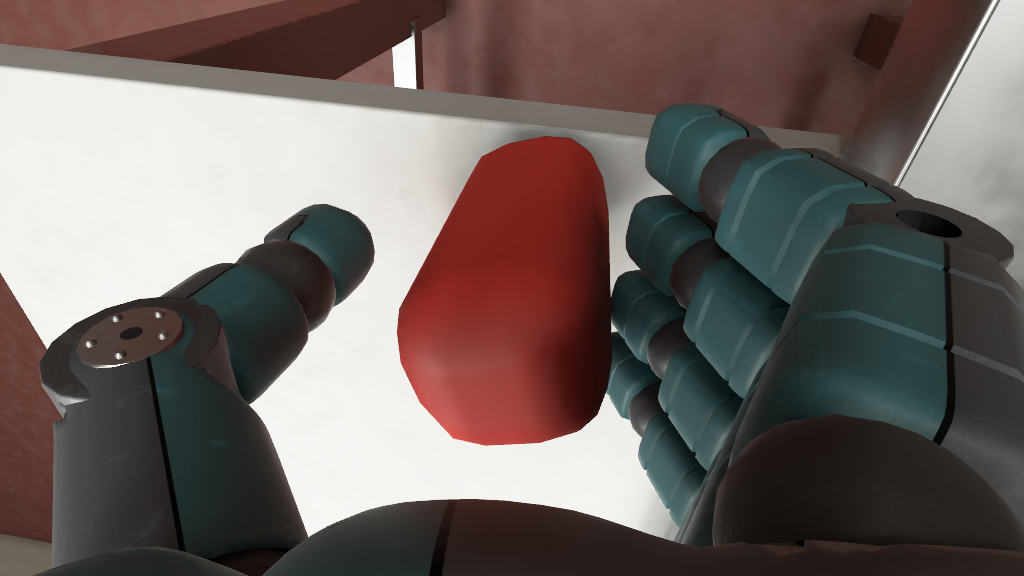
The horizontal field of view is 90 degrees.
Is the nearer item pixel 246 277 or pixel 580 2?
pixel 246 277

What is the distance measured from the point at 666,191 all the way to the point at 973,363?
192 millimetres

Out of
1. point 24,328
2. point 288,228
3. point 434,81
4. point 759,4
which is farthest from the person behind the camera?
point 24,328

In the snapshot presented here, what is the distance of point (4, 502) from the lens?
247.5 cm

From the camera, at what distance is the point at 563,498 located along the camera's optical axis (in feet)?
1.272

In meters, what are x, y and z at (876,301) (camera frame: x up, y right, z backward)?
(-0.002, 0.046, -0.065)

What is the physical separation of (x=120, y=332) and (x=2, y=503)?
3517 millimetres

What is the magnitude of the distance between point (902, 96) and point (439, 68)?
985 mm

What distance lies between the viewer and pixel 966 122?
0.203 m

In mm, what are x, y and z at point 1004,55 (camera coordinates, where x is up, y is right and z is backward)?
(85, 181, -189)

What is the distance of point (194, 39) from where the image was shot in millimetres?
392

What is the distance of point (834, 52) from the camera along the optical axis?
93.2 cm

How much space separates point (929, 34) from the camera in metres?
0.172

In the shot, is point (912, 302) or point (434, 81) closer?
point (912, 302)

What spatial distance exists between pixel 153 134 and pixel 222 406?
230 millimetres

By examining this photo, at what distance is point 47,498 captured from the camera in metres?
2.387

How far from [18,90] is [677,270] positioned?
0.329 meters

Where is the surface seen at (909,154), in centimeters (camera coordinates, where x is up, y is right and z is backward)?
(4.5, 13.4, -17.4)

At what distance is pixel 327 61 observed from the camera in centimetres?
55.5

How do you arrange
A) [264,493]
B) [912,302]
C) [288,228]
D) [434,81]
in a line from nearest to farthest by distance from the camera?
[912,302] < [264,493] < [288,228] < [434,81]

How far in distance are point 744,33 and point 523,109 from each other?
88.5 cm

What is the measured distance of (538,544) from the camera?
3.4cm

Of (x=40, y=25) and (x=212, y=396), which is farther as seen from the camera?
(x=40, y=25)
